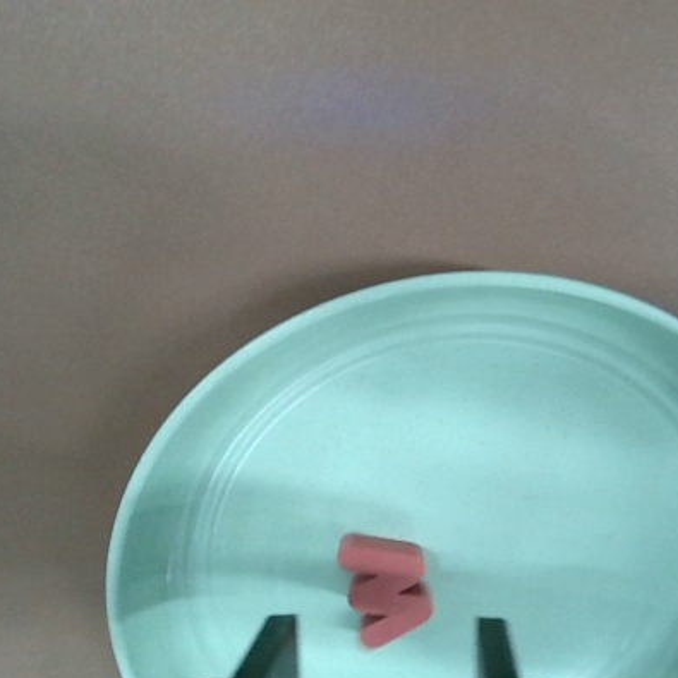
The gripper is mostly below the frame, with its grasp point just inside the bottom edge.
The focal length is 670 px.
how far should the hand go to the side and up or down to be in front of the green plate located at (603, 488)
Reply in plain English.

Just 0.060 m to the right and 0.035 m up.

